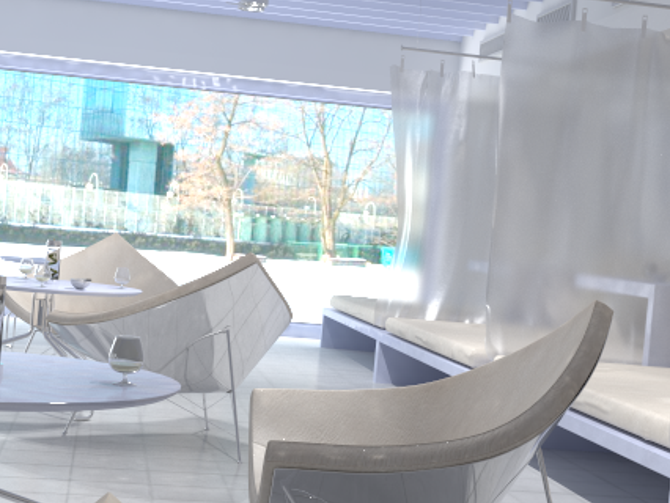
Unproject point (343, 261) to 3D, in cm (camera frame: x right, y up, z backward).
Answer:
(8, -10, -1281)

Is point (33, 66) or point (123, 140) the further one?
point (123, 140)

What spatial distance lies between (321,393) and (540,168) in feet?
9.65

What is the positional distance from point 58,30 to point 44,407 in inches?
342

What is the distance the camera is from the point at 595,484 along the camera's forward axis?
5185 millimetres

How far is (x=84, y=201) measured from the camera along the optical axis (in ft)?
40.8

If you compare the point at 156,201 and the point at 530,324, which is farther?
the point at 156,201

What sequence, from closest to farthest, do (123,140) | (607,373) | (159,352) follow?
(159,352) → (607,373) → (123,140)

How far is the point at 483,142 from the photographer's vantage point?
8.29 metres

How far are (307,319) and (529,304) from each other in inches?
268

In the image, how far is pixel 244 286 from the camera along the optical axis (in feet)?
16.5

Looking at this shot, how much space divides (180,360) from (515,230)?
1.72 meters

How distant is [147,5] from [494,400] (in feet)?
26.5

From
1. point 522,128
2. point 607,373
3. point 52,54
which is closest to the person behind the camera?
point 607,373

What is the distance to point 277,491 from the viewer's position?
2.55 meters

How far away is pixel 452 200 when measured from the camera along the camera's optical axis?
825 centimetres

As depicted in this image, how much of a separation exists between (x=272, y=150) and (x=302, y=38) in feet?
6.38

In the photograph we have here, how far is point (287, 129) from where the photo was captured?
1270 centimetres

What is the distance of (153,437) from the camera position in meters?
5.42

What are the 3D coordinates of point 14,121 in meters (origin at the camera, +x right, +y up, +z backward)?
(-2.81, 1.14, -12.32)

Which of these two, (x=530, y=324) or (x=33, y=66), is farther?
(x=33, y=66)

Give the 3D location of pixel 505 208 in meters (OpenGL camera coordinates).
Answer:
(0.74, 0.19, -6.04)

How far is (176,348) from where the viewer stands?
5.07 metres
